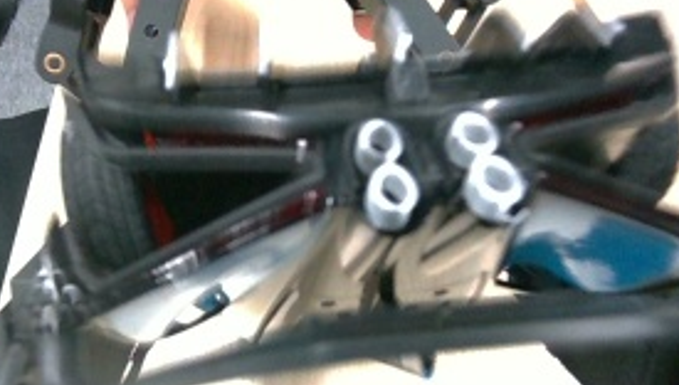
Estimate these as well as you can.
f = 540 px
Question: Nearer to camera: the spot at (346,373), or the spot at (277,127)? Format: JSON
Answer: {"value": "spot at (277,127)"}

Question: Nearer to camera: the spot at (35,6), or the spot at (201,109)? Format: JSON
Answer: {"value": "spot at (201,109)"}

Question: depth of the spot at (218,267)
I need it in inches. Format: JSON
Answer: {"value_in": 2.5}

Question: Camera-to-spot at (82,191) range (inches)? Format: JSON
Answer: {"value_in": 2.5}

Question: distance camera the spot at (576,220)
I need it in inches. Format: JSON
Answer: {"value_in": 2.7}

